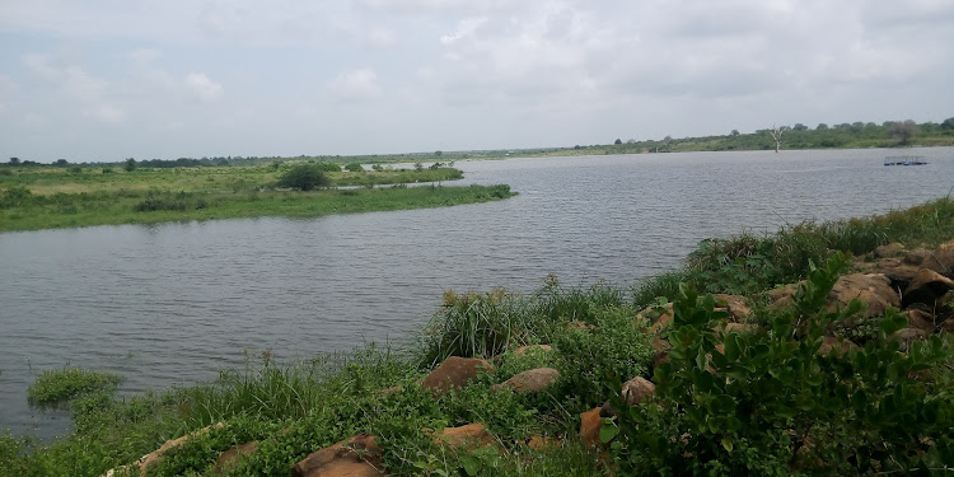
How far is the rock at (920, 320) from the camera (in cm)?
582.4
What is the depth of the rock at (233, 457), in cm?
493.0
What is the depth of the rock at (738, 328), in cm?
553.1
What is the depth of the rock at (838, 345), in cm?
531.8
